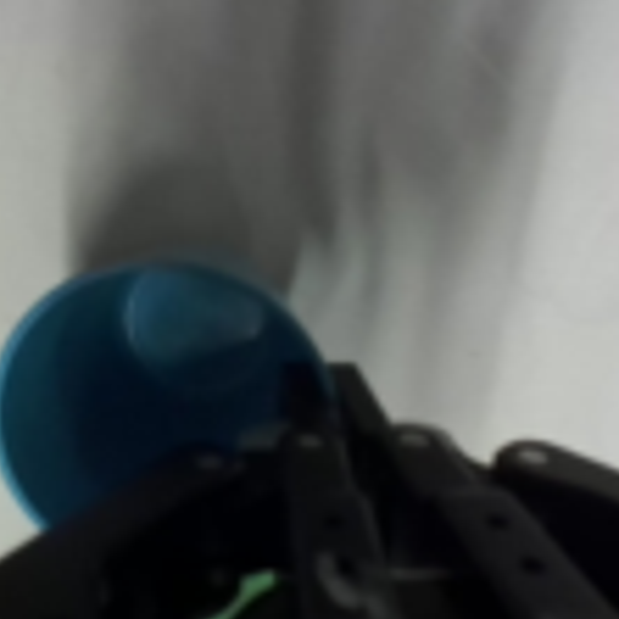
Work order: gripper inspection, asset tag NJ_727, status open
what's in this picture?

A black robot gripper is at a blue cup, seen from above over a pale surface with blurry grey shadows.

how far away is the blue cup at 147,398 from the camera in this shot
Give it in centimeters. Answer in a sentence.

In this image, the depth of the blue cup at 147,398 is roughly 21 centimeters.

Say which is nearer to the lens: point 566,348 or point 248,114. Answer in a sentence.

Of point 566,348 and point 248,114, the one in front from the camera's view is point 248,114.

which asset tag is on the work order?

The asset tag is NJ_727.

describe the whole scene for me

The view looks down on a light, whitish surface with soft grey shadows spreading toward the top. An open blue cup sits at the left, partly hidden by the black gripper parts along the bottom. A small bit of bright green shows among the dark parts at the bottom edge.

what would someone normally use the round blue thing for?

It's a cup, normally used for holding drinks.

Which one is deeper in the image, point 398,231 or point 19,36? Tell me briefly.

For point 19,36 versus point 398,231, the deeper object is point 398,231.

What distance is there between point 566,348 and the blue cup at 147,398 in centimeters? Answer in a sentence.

In the real scene, point 566,348 and the blue cup at 147,398 are separated by 15 centimeters, point to point.

